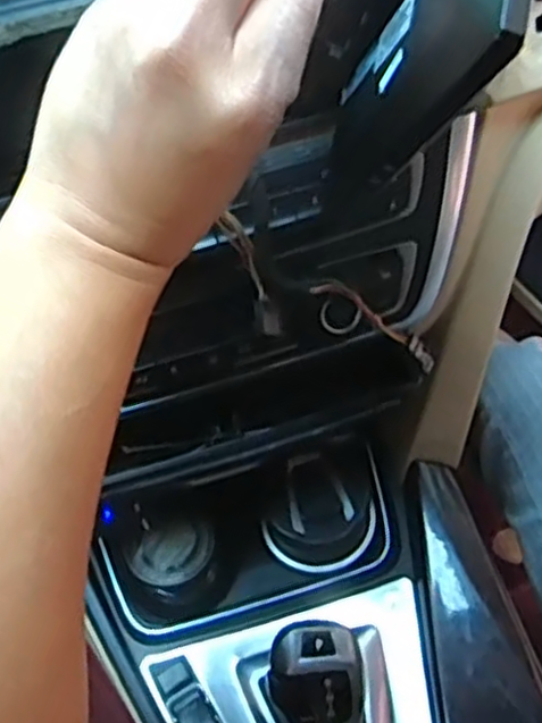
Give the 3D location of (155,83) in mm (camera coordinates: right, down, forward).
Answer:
(-36, -86, 258)

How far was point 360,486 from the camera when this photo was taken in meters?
0.566

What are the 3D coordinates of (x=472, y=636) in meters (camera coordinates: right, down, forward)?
(0.129, 0.176, 0.511)

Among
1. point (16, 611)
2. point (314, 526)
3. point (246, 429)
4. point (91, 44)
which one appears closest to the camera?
point (16, 611)

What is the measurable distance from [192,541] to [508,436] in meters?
0.226

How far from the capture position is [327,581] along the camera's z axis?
558 mm

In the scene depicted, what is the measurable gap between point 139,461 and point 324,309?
14.4cm

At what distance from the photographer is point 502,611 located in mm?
525

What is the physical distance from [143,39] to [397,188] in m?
0.193

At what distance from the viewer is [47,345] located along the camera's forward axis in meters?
0.269

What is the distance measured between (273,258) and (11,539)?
219 millimetres

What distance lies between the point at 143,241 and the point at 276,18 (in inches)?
3.39

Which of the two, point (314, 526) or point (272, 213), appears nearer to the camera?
point (272, 213)

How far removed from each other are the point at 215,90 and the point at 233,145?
18 mm

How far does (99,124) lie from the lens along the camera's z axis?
27.5 centimetres

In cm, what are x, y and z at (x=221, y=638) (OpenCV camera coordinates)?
(-3.3, 18.4, 53.2)

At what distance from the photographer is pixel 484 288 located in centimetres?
50.4

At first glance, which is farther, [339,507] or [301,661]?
[339,507]

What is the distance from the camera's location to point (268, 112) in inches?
10.42

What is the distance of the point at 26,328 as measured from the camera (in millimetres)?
270

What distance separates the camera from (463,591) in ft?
1.732

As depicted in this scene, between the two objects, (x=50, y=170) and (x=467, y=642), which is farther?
(x=467, y=642)

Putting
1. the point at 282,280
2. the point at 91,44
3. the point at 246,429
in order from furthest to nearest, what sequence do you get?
1. the point at 246,429
2. the point at 282,280
3. the point at 91,44
